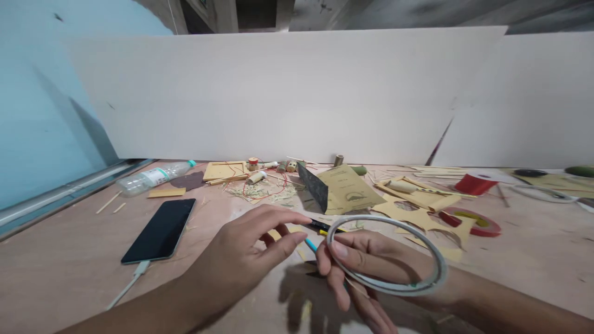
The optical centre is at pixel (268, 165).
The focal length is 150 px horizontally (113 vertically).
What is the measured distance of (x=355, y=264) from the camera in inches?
5.63

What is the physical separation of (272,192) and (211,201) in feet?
0.532

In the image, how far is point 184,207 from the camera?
1.099 ft

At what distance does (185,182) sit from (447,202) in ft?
2.310

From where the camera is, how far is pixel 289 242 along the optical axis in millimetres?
153

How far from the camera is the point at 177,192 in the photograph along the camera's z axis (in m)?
0.410

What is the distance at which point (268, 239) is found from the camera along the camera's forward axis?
0.635 feet

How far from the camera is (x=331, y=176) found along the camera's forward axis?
0.448 meters

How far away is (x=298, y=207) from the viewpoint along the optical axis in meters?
0.349

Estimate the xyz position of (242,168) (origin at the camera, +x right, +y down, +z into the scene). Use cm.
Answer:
(-9.1, 1.3, 51.5)

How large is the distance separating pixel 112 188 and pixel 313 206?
22.95 inches

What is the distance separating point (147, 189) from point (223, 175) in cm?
21.5

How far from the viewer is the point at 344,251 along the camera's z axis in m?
0.149

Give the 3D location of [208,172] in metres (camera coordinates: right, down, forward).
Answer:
(-0.200, 0.033, 0.493)

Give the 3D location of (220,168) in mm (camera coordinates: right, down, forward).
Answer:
(-170, 14, 518)

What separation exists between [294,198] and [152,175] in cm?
41.1

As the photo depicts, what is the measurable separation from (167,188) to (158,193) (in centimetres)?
2.7

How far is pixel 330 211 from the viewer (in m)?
0.337
